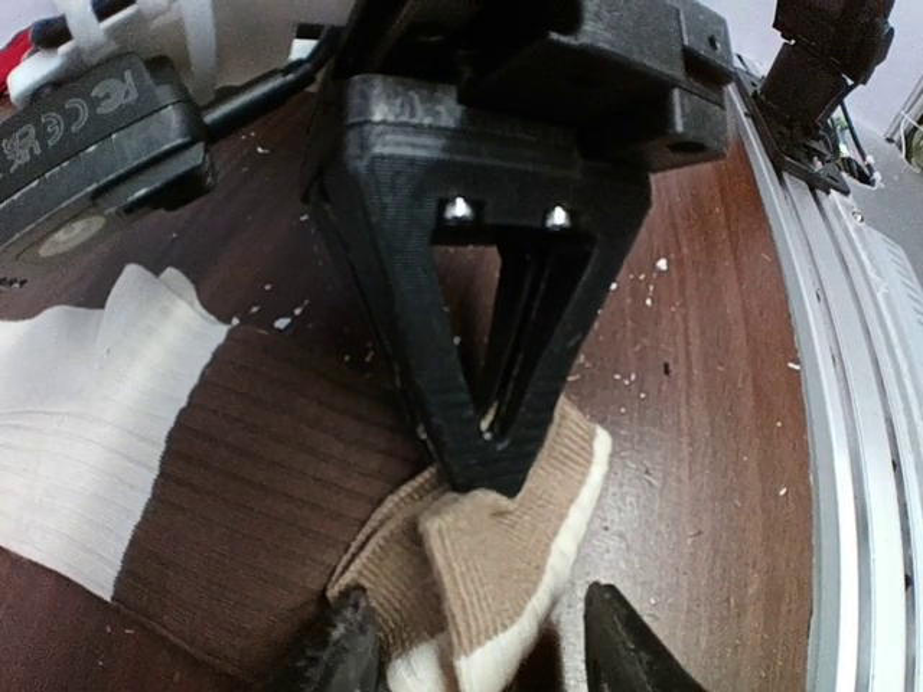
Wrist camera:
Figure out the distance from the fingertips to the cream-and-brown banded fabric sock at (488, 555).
~1.2 centimetres

